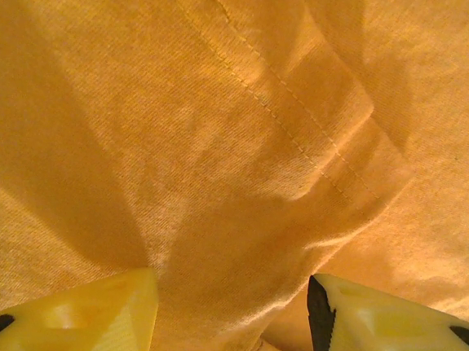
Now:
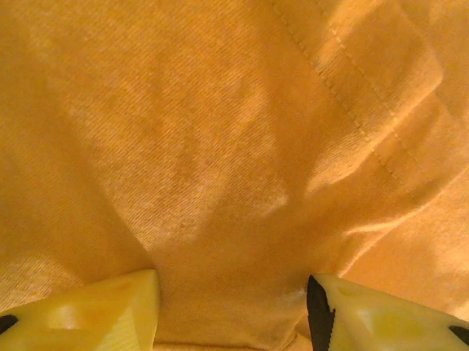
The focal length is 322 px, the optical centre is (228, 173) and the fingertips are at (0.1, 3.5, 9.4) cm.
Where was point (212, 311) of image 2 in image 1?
[183, 325]
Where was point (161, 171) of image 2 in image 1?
[125, 197]
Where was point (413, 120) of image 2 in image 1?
[357, 145]
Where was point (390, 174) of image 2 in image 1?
[340, 194]
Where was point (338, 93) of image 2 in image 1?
[282, 123]
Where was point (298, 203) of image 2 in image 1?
[257, 221]
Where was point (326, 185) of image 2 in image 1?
[281, 204]
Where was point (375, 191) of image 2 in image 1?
[328, 209]
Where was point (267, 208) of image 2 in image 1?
[227, 226]
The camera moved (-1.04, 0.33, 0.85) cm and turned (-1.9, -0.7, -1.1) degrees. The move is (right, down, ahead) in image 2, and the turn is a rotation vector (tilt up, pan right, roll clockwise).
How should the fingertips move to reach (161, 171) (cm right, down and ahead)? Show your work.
In image 1: (125, 197)
Lens distortion: small
Without the rotation = (125, 197) rotated by (1.9, 0.7, 1.1) degrees = (129, 184)
Shift in x = 129 - 161 = -32 px
Pixels from centre = 129 - 228 = -99 px
Depth = (focal length · move right - pixels from centre · move ahead) / shift = (322 · (-1.04) - (-99) · 0.85) / (-32) = (-334.88 - (-84.15)) / (-32) = -250.73 / (-32) = 7.8 cm
Right of the camera = (x - centre x) · depth / focal length = (161 - 228) · 7.8 / 322 = -1.6 cm
Down from the camera = (y - centre y) · depth / focal length = (171 - 173) · 7.8 / 322 = 0.0 cm
From the fingertips = (right, down, depth) - fingertips = (-1.6, 0.0, 7.8) - (0.1, 3.5, 9.4) = (-1.7, -3.5, -1.6) cm
Between the fingers? no
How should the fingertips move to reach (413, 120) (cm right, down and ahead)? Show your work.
In image 1: (357, 145)
Lens distortion: small
Without the rotation = (357, 145) rotated by (1.9, 0.7, 1.1) degrees = (363, 137)
Shift in x = 363 - 413 = -50 px
Pixels from centre = 363 - 228 = 135 px
Depth = (focal length · move right - pixels from centre · move ahead) / shift = (322 · (-1.04) - 135 · 0.85) / (-50) = (-334.88 - 114.75) / (-50) = -449.63 / (-50) = 9.0 cm
Right of the camera = (x - centre x) · depth / focal length = (413 - 228) · 9.0 / 322 = 5.2 cm
Down from the camera = (y - centre y) · depth / focal length = (120 - 173) · 9.0 / 322 = -1.5 cm
From the fingertips = (right, down, depth) - fingertips = (5.2, -1.5, 9.0) - (0.1, 3.5, 9.4) = (5.1, -5.0, -0.4) cm
Between the fingers? no
